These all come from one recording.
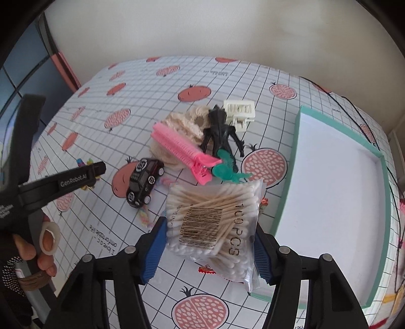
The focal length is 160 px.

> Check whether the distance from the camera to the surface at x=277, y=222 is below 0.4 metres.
yes
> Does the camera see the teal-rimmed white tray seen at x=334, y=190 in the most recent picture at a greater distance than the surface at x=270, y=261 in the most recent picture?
yes
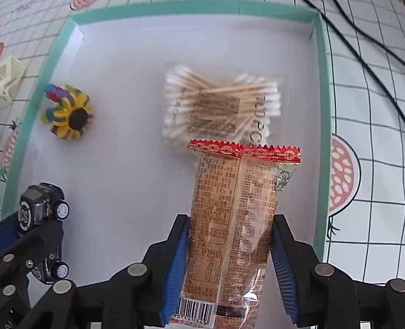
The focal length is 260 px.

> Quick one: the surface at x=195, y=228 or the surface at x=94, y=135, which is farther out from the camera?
the surface at x=94, y=135
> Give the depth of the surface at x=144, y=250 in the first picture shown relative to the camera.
0.073 metres
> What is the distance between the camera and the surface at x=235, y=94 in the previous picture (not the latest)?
0.270 metres
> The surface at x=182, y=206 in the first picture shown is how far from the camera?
0.112 metres
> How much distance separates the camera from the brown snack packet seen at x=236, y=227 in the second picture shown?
0.107 metres
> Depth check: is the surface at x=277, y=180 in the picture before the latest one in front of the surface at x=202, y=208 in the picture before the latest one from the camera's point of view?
no
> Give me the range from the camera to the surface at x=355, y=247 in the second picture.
0.147 metres
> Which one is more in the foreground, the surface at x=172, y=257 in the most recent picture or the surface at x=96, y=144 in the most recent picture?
the surface at x=172, y=257 in the most recent picture
